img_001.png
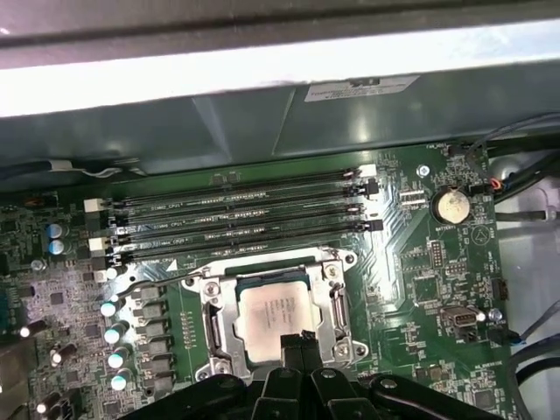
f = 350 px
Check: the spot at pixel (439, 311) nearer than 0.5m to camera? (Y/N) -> Y.
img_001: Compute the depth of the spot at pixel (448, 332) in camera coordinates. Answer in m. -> 0.213m.
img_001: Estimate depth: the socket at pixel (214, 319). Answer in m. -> 0.196m.
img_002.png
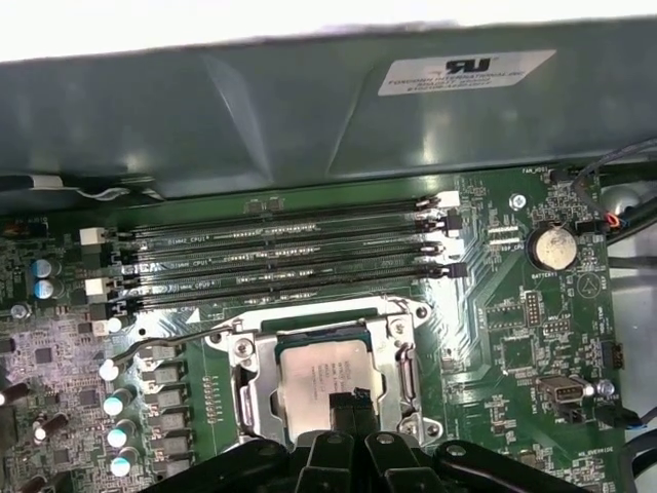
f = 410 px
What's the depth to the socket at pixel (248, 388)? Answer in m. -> 0.174m.
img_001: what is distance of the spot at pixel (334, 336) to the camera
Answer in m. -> 0.199m.
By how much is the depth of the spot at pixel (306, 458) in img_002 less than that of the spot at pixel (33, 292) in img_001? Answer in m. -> 0.089m.
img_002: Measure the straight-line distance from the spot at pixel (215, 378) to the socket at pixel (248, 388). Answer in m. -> 0.019m.
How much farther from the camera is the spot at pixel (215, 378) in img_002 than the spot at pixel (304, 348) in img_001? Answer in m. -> 0.042m.
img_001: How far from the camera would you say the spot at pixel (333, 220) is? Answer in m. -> 0.204m.
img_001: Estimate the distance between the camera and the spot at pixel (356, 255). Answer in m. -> 0.207m.
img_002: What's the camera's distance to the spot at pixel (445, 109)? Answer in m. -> 0.099m.
